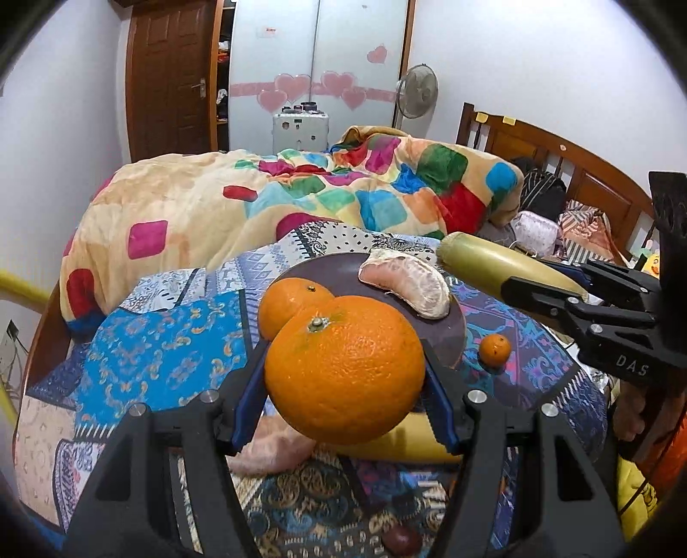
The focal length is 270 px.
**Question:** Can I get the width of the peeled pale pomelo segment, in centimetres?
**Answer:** 5.0

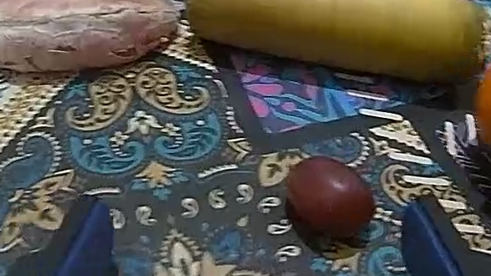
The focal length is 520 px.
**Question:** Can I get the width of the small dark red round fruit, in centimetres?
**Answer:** 2.5

